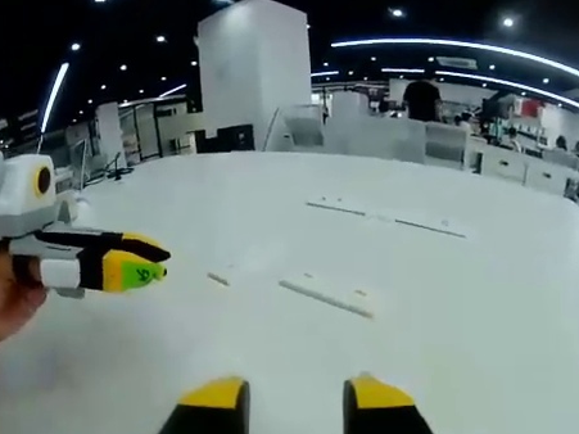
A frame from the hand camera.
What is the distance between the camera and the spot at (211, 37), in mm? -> 2795 millimetres.
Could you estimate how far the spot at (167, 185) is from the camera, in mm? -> 819 millimetres.
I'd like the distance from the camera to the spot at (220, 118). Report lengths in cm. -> 315.9 centimetres.
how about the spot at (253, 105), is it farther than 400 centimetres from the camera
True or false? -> False.
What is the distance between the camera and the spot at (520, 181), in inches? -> 62.2 inches.
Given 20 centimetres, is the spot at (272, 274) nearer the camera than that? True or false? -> False.
